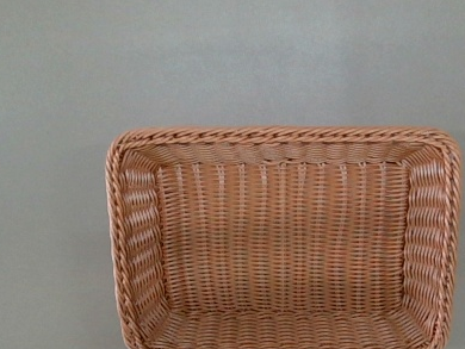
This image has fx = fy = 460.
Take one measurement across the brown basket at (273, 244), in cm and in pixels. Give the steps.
Actual span: about 33.8 cm
Edges: (112, 245), (456, 245)
Apparent span = 456 - 112 = 344 px
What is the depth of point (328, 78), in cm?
48.1
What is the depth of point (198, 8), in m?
0.470
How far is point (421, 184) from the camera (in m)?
0.481
